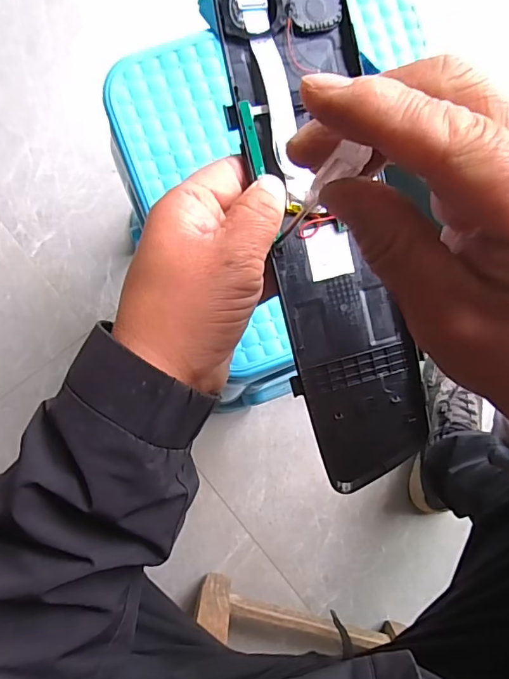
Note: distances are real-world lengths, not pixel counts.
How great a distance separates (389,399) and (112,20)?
844mm

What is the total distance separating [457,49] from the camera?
4.388ft

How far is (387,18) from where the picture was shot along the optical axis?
0.400 meters

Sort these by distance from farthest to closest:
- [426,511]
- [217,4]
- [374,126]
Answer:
[426,511]
[217,4]
[374,126]

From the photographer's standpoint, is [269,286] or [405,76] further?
[269,286]

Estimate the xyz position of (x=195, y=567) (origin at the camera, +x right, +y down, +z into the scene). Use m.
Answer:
(-0.104, 0.410, 0.829)

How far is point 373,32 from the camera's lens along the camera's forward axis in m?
0.399

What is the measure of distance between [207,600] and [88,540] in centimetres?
58.6

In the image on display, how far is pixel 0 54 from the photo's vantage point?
0.838 meters

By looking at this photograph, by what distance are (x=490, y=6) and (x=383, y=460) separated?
145.1 centimetres

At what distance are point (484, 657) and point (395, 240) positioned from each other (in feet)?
1.210

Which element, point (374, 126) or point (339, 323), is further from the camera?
point (339, 323)

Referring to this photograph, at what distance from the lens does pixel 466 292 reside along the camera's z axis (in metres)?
0.161

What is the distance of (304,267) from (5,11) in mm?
848

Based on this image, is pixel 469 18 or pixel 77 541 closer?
pixel 77 541

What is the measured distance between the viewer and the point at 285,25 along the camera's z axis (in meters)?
0.269

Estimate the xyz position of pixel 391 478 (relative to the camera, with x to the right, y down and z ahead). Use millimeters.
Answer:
(249, 256, 842)

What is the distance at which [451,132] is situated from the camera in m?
0.136

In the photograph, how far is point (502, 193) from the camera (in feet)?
0.450

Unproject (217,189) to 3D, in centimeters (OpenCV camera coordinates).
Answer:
(-1.9, -7.6, 25.9)

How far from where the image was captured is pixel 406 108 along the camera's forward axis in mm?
139

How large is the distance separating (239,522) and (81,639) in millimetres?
630

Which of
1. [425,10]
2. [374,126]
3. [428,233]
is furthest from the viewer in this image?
[425,10]
